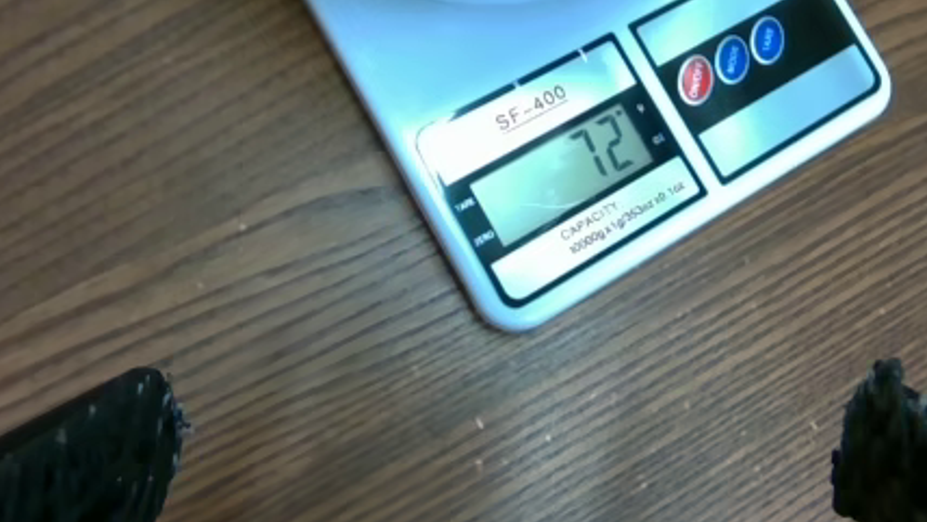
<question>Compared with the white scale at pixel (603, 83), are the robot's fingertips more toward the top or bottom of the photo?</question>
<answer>The robot's fingertips are closer to the bottom edge than the white scale at pixel (603, 83).</answer>
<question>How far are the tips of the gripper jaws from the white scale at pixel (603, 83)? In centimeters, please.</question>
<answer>Around 12.7 cm, I'd say.</answer>
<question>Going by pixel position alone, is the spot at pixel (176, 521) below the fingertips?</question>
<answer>Yes.</answer>
